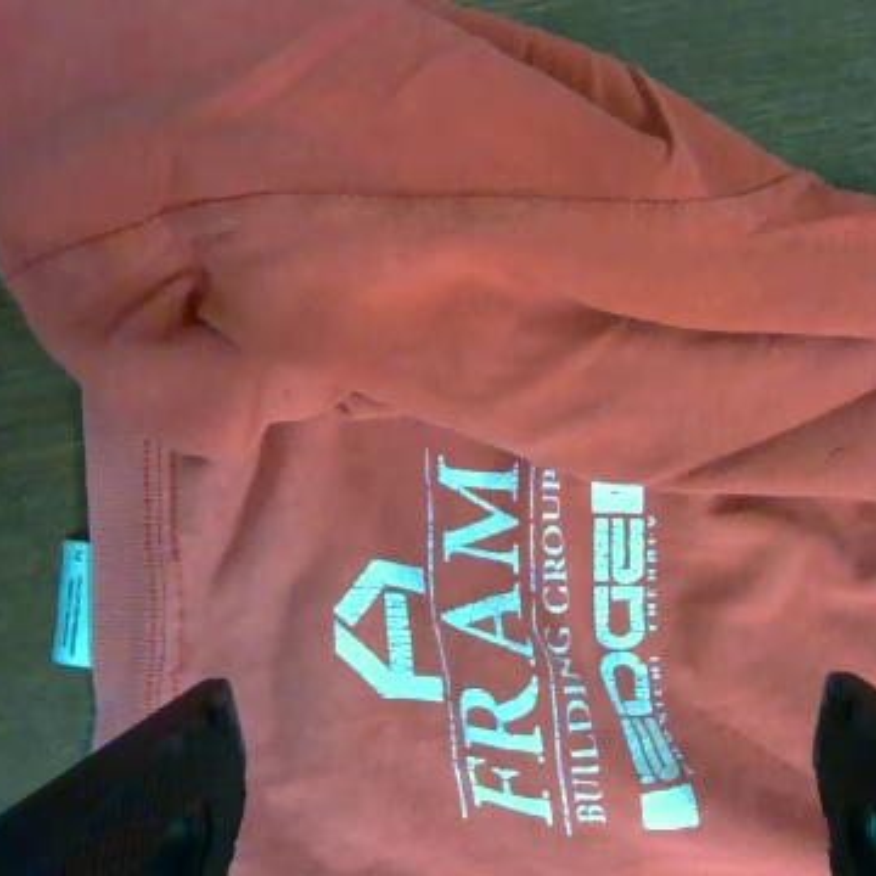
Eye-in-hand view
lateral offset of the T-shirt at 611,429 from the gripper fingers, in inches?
0.8 in to the right.
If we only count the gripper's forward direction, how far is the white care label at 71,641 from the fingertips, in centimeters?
9.7 cm.
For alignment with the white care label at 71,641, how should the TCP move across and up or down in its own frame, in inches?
4.9 in to the left, 2.8 in down.
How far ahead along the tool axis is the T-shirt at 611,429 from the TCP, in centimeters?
12.1 cm.
